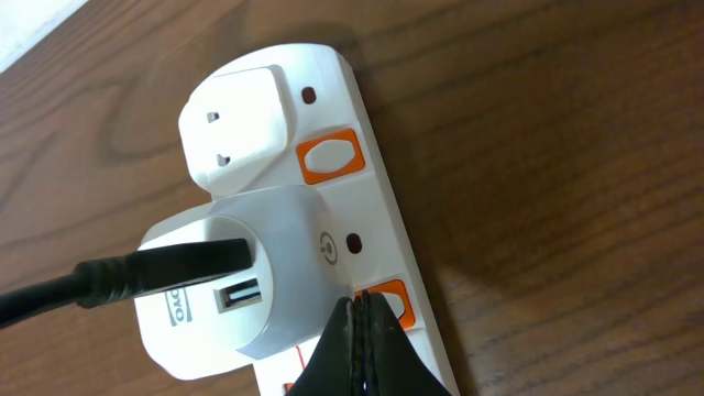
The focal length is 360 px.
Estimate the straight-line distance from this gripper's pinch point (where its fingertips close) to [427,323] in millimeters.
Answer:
36

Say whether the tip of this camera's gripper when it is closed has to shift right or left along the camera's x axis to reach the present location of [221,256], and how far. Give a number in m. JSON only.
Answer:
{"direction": "left", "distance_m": 0.031}

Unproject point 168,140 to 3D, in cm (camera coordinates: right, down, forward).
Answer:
(-9.4, -2.9, 18.5)

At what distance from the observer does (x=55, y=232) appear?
216mm

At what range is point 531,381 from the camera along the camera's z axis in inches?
4.72

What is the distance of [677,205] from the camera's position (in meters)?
0.108

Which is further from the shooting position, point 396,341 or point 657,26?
point 657,26

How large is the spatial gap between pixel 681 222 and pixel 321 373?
11.7 centimetres

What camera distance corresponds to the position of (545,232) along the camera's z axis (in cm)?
12.1

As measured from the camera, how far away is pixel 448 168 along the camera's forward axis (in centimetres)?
13.3

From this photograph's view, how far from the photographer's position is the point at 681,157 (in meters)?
0.108

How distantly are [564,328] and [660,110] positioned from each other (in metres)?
0.075

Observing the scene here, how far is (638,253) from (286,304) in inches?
4.29

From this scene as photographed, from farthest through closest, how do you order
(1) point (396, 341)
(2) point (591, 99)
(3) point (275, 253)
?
(2) point (591, 99)
(3) point (275, 253)
(1) point (396, 341)

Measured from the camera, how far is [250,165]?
0.132 metres

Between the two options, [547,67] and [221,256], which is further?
[547,67]

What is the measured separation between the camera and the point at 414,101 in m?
0.139

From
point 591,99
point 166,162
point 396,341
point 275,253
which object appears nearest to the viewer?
point 396,341

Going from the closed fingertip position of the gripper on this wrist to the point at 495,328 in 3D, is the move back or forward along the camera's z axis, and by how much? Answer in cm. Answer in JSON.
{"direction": "forward", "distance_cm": 3.0}

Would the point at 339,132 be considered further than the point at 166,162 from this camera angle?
No

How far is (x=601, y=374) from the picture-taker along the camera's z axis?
0.370ft

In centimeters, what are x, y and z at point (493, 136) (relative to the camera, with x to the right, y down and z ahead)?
(5.2, -2.1, 12.8)

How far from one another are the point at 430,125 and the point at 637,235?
76 mm

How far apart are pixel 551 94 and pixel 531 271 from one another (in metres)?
0.061

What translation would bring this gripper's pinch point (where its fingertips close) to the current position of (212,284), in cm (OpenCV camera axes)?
(-3.8, -1.0, 0.4)

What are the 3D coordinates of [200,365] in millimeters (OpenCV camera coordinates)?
(-43, 49, 102)

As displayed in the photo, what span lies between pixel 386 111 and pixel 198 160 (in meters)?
0.077
